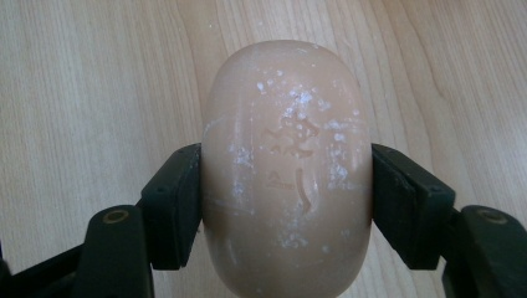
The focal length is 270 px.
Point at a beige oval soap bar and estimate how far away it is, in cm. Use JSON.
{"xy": [286, 158], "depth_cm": 7.6}
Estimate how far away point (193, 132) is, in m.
0.151
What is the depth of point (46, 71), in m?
0.153
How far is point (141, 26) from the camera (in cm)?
15.8
